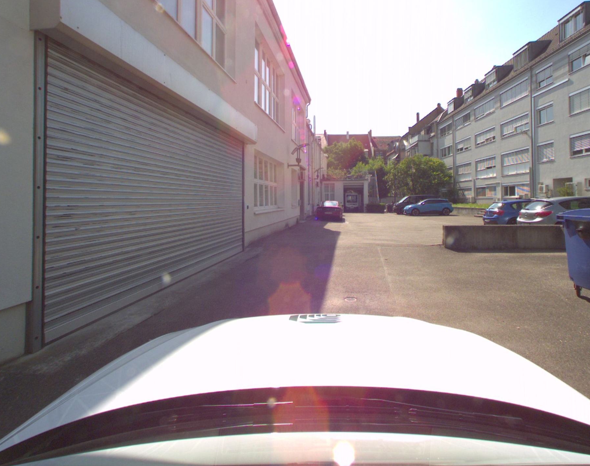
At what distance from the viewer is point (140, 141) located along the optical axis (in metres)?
4.84

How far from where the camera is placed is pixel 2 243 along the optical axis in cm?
307

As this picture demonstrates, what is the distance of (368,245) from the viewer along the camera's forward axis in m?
9.42

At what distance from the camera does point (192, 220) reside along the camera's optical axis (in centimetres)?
656

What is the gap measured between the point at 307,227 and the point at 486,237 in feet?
28.3

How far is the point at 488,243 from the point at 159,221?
27.9ft

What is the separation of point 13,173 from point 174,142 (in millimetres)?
2785

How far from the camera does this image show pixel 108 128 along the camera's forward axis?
416 cm

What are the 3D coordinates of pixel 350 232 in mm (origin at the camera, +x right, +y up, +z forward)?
(2399, 69, 13630)

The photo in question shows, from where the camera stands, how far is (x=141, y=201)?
5019mm

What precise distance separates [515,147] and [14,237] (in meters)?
35.1

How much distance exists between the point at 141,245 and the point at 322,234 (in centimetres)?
853

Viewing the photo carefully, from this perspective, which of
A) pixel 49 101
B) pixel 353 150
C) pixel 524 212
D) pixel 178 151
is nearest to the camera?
pixel 49 101

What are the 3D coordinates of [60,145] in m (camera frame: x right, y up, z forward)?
(-2.57, 0.96, 3.53)

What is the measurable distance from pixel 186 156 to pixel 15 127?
10.0 feet

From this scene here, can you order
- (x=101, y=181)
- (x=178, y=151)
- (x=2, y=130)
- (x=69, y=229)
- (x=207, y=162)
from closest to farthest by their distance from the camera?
(x=2, y=130)
(x=69, y=229)
(x=101, y=181)
(x=178, y=151)
(x=207, y=162)

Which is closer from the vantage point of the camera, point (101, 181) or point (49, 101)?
point (49, 101)

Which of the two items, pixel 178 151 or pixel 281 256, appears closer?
pixel 178 151

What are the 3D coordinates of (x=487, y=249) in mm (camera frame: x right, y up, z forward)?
(5317, -430, 8600)

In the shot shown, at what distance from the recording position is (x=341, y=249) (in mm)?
9189

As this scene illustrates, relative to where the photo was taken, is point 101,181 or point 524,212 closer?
point 101,181

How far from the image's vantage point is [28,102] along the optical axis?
313cm

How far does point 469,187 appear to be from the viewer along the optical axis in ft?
123
